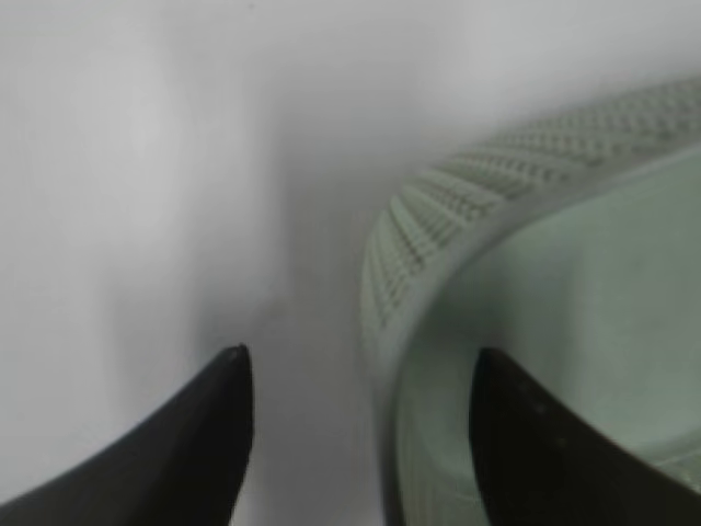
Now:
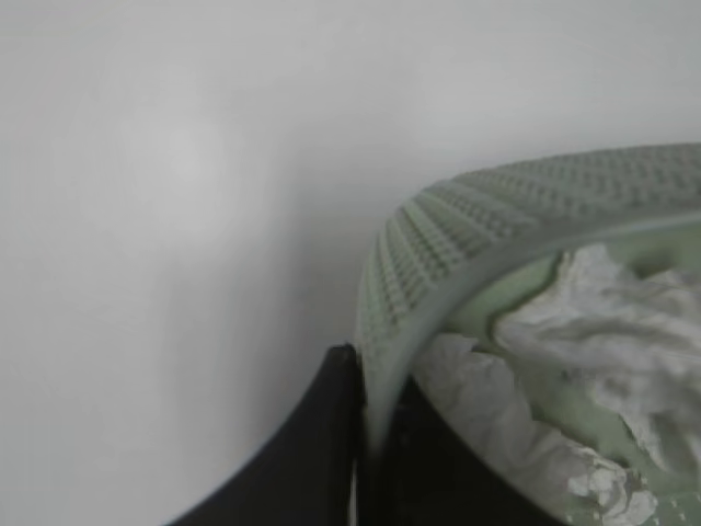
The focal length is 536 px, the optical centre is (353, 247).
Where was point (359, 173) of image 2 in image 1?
[366, 135]
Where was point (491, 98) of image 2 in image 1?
[561, 19]
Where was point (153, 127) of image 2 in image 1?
[60, 70]
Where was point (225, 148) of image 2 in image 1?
[168, 100]
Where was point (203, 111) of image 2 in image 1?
[132, 43]
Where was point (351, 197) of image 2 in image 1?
[353, 170]
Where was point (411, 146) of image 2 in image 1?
[441, 94]
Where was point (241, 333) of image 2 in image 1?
[207, 354]
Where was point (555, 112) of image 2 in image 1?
[654, 40]
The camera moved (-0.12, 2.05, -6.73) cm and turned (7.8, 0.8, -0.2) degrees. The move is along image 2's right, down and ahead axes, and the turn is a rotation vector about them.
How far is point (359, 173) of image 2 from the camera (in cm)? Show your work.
In image 1: (366, 135)
Lens distortion: small
Corrected for the turn = (366, 135) rotated by (-7.8, -0.8, 0.2) degrees = (359, 210)
Parallax in y = 210 - 173 = 37 px
Pixels from centre = 210 - 247 = -37 px
Depth = (focal length * move down - pixels from centre * move ahead) / parallax = (536 * 2.05 - (-37) * (-6.73)) / 37 = (1098.8 - 249.01) / 37 = 849.79 / 37 = 23.0 cm
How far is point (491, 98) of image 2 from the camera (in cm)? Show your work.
In image 1: (561, 19)
Lens distortion: small
Corrected for the turn = (561, 19) rotated by (-7.8, -0.8, 0.2) degrees = (544, 103)
Parallax in x = 544 - 491 = 53 px
Pixels from centre = 544 - 353 = 191 px
Depth = (focal length * move right - pixels from centre * move ahead) / parallax = (536 * (-0.12) - 191 * (-6.73)) / 53 = (-64.32 - (-1285.43)) / 53 = 1221.11 / 53 = 23.0 cm
